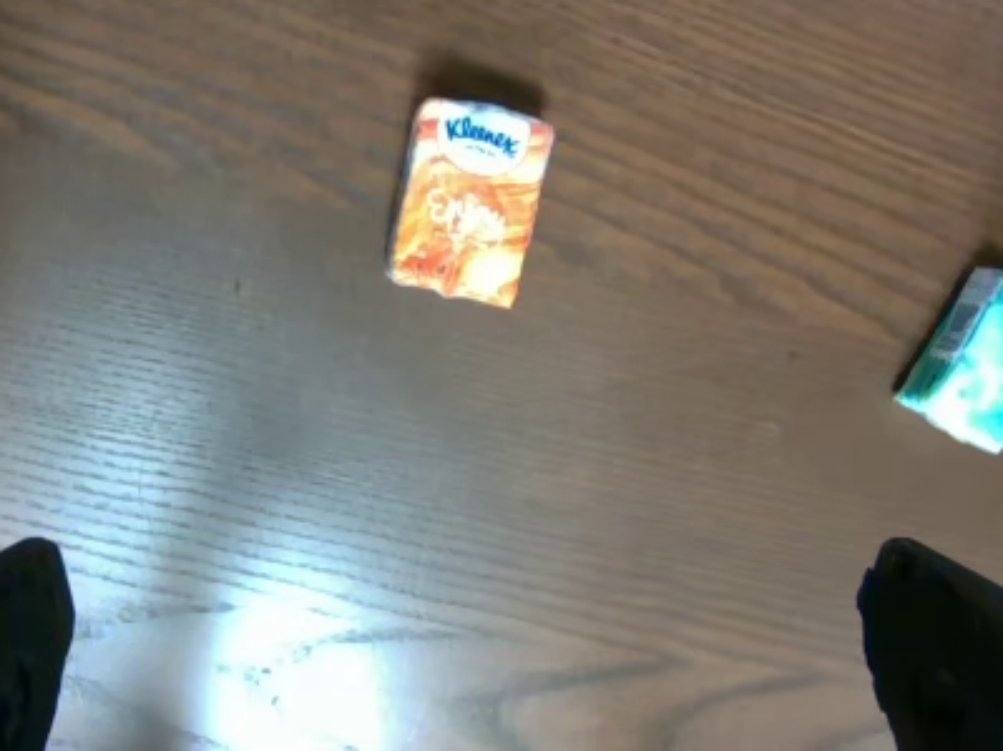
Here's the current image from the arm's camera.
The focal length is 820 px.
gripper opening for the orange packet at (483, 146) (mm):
53
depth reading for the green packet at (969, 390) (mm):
383
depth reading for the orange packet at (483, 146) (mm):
311
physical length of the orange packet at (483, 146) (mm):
75
